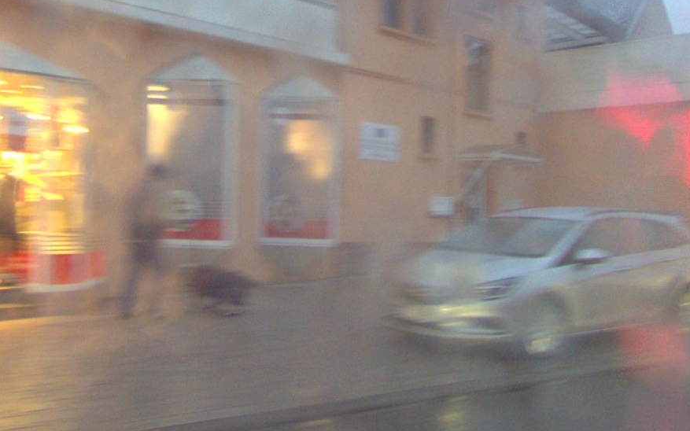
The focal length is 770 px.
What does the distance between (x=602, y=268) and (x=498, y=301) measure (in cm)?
158

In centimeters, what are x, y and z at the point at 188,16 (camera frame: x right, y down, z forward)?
(-241, -296, 1164)

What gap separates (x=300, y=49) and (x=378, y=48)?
261 cm

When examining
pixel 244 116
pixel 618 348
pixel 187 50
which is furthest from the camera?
pixel 244 116

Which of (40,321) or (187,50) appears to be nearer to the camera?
(40,321)

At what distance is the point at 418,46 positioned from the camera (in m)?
16.8

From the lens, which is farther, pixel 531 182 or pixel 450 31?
pixel 531 182

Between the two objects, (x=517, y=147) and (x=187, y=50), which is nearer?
(x=187, y=50)

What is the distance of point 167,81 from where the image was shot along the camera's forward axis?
37.0 ft

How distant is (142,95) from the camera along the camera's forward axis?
11226 mm

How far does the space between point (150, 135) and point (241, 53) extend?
7.98 ft

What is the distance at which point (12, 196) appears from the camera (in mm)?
9107

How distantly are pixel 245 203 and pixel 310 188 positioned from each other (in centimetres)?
112

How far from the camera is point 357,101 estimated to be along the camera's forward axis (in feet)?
50.1

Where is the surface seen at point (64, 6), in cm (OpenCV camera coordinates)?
(-384, -277, 1014)

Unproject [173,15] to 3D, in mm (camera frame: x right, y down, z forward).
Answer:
(-2587, -2919, 11405)

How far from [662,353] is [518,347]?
1.58 m

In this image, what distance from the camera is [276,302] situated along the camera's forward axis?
13.3 metres

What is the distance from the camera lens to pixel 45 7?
32.8ft

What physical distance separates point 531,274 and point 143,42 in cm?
650

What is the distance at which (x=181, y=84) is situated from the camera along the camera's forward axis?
37.1ft

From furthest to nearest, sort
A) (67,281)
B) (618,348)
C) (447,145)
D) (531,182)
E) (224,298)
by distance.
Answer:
(531,182)
(447,145)
(224,298)
(67,281)
(618,348)

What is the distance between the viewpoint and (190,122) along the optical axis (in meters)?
11.3
